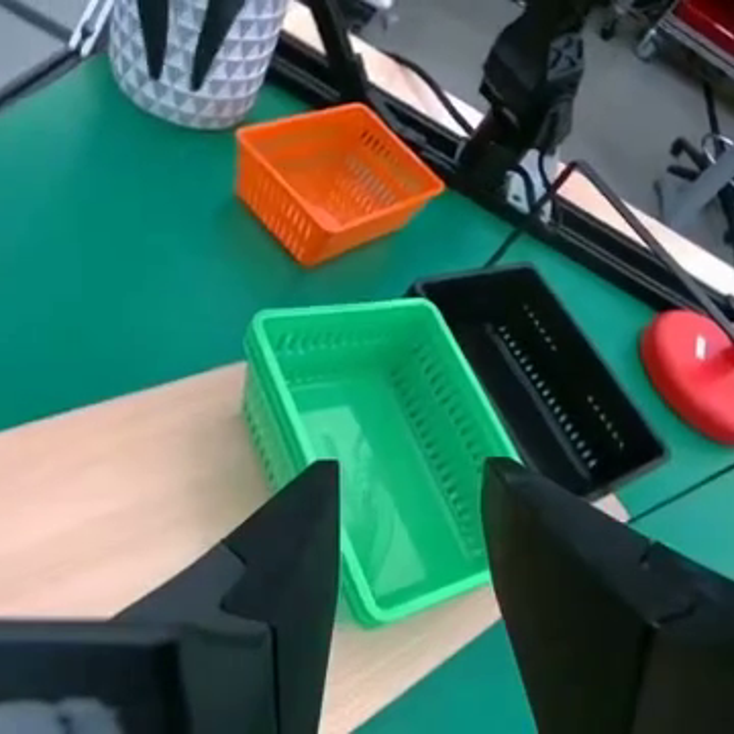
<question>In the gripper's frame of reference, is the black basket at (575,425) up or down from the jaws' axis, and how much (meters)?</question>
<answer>0.128 down</answer>
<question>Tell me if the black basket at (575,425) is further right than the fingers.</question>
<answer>Yep</answer>
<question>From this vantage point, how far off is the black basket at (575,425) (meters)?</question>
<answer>0.429</answer>
